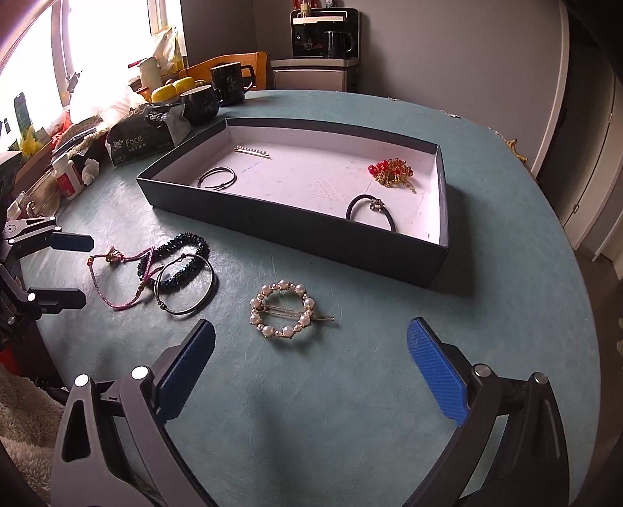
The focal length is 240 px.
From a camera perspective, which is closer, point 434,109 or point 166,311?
point 166,311

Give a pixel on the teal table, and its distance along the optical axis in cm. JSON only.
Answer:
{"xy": [505, 296], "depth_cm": 14.1}

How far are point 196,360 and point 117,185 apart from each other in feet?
1.209

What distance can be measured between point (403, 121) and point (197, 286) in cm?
44.7

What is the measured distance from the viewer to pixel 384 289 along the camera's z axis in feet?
0.509

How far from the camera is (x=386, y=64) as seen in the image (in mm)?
1003

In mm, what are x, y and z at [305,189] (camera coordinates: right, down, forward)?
(-3, -64, 227)

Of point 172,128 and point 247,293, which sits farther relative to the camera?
point 172,128

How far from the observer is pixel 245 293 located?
0.517 ft

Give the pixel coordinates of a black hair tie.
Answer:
(372, 213)

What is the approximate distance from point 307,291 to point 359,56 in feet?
4.934

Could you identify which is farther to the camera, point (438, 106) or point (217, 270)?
point (438, 106)

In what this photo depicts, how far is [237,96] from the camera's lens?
1.630ft

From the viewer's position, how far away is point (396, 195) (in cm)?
21.7

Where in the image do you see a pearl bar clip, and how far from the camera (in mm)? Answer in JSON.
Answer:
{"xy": [251, 151], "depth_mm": 286}

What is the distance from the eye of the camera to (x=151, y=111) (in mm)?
295

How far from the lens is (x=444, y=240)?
12.9cm

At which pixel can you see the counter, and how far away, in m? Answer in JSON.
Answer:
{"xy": [486, 296], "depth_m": 0.144}

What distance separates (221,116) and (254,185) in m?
0.341

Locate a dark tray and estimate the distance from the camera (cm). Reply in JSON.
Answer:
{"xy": [296, 230], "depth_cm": 16.3}

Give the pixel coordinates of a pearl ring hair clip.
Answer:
(287, 311)

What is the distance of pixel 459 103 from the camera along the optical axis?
3.217 ft

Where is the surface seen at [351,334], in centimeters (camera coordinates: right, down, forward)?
(2.6, 4.7, 13.6)
